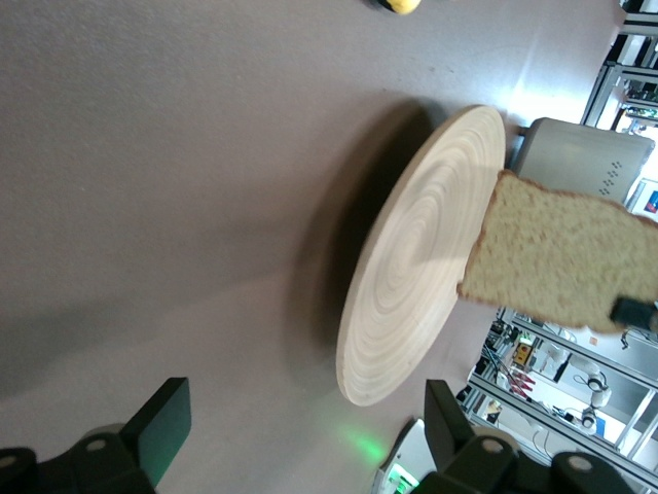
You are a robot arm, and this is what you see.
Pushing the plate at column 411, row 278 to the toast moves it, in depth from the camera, closer
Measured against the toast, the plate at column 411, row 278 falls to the left in the image.
